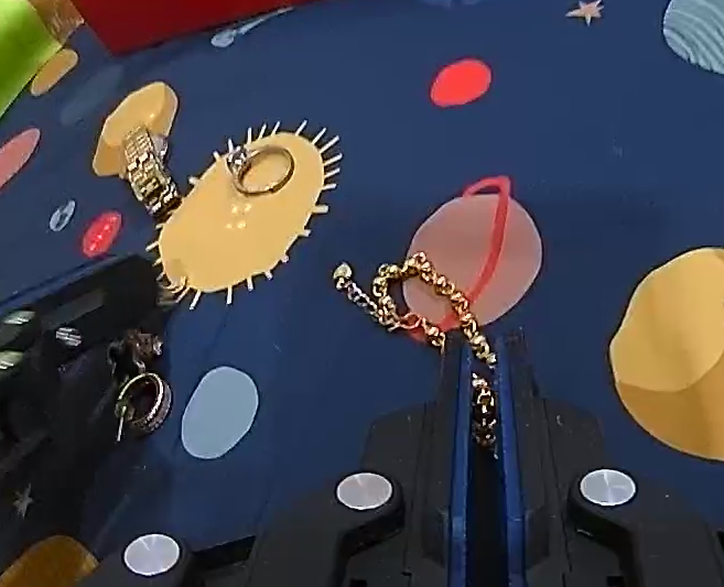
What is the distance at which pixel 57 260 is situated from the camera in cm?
24.3

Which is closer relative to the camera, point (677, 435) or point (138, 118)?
point (677, 435)

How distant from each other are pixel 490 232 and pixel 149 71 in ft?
0.690

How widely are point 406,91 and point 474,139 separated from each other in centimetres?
3.6

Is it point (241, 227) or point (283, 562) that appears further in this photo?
point (241, 227)

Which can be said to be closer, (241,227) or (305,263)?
(305,263)

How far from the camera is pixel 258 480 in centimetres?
15.3

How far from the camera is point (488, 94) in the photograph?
18.7 centimetres

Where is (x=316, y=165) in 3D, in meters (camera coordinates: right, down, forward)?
(-0.014, -0.038, 0.204)

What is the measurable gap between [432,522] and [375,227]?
10.7 cm

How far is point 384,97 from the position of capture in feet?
0.682

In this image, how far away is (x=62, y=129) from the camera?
1.020ft

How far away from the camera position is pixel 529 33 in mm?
192

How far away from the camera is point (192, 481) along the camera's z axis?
0.161 metres

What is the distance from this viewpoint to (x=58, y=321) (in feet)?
0.483

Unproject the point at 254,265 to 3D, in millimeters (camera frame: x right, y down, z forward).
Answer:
(-31, -7, 192)

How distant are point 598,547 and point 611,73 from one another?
0.450 feet
